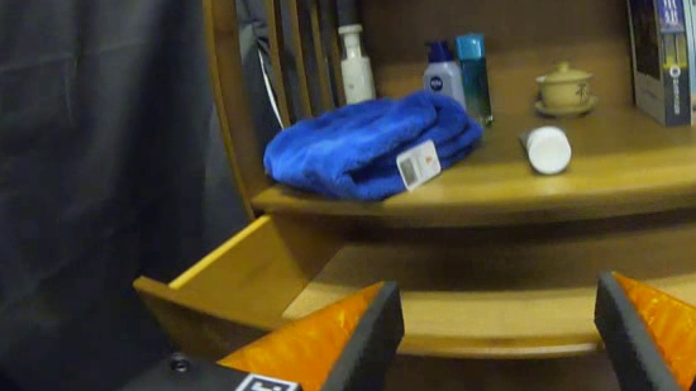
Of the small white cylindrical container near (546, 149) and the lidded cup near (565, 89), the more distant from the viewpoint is the lidded cup.
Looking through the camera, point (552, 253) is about 40 centimetres away.
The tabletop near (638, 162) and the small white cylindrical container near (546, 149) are 9 centimetres apart.
